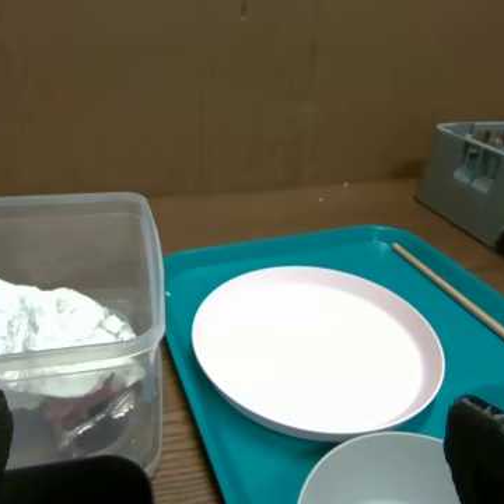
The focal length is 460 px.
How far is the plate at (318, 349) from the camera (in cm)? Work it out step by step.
Actual size ≈ 18.1 cm
Edges: (194, 323), (440, 384)
Apparent size = √((440 - 194)² + (384 - 323)²) = 253 px
Depth = focal length × actual size / apparent size = 460 × 18.1 / 253 = 32.9 cm
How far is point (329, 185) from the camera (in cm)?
68.2
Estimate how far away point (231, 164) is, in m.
0.62
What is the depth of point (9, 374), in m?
0.20
